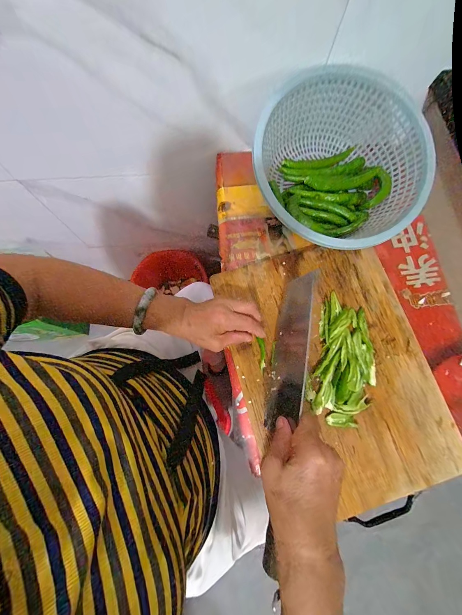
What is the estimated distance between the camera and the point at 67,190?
22.13 inches

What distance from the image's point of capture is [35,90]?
0.371m

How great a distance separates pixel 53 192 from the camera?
56.6 centimetres

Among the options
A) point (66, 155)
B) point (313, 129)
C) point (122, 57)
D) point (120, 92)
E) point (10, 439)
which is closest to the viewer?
point (10, 439)

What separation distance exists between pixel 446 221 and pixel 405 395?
36.0 cm

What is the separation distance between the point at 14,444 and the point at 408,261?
0.585 metres

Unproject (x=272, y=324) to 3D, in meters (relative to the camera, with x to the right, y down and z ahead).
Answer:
(0.068, 0.027, 0.396)

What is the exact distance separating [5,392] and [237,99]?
0.511m

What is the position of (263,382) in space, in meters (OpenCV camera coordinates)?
(0.050, 0.117, 0.376)

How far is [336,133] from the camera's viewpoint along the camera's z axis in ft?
1.467

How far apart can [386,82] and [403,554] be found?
1.523 m

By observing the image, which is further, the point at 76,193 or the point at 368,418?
the point at 76,193

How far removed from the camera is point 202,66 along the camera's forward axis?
363 millimetres

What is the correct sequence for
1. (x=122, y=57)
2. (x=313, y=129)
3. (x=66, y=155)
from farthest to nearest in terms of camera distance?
1. (x=66, y=155)
2. (x=313, y=129)
3. (x=122, y=57)

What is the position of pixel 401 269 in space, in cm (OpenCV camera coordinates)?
(31.3, -6.9, 44.5)

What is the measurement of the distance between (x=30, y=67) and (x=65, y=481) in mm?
519

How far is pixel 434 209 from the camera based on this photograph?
48.6 centimetres

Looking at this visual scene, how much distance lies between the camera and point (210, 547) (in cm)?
37.9

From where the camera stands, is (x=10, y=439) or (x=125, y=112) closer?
(x=10, y=439)

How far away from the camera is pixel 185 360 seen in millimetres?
522

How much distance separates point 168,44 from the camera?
0.330m

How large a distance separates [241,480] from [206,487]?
0.188 m

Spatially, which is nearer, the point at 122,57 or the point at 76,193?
the point at 122,57
